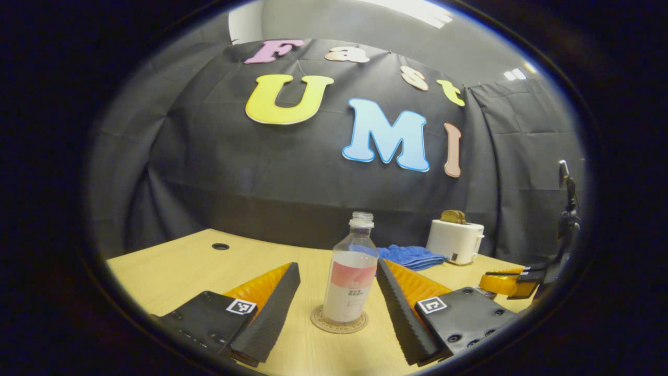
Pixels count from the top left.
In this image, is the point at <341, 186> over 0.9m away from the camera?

No

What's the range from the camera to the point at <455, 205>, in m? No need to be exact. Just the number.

0.68

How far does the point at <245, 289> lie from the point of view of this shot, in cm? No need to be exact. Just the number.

8

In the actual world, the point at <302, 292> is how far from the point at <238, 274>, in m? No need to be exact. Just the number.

0.16

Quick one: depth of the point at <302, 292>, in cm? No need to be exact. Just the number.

28

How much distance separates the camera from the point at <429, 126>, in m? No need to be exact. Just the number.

0.67

